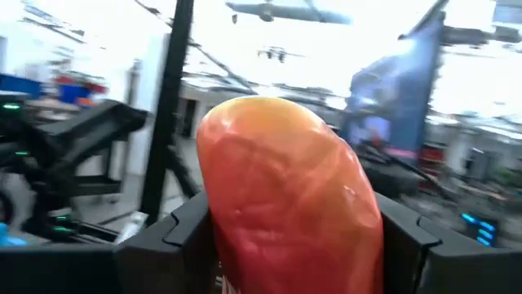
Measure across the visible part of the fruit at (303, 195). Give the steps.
Real span ≈ 5.1 cm
Opposite edges: (207, 195), (374, 195)
Span in the image = 374 - 207 = 167 px
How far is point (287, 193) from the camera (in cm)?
7.3
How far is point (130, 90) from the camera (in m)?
3.594
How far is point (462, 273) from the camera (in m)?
0.064
